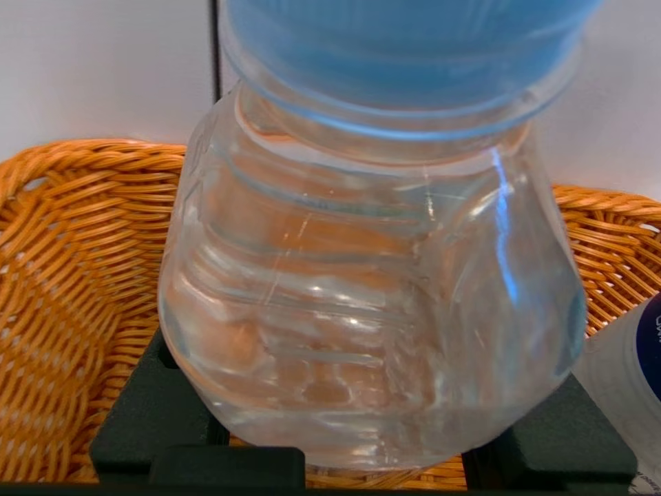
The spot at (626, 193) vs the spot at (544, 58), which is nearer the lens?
Between the spot at (626, 193) and the spot at (544, 58), the lens is nearest to the spot at (544, 58).

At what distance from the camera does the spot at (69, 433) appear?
The spot at (69, 433) lies at roughly 17.3 cm from the camera.

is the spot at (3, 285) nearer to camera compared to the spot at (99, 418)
Yep

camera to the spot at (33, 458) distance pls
The range from the camera to the spot at (33, 458) is 15.5 cm.

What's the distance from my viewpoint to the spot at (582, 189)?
The distance between the camera and the spot at (582, 189) comes out to 20.9 cm.

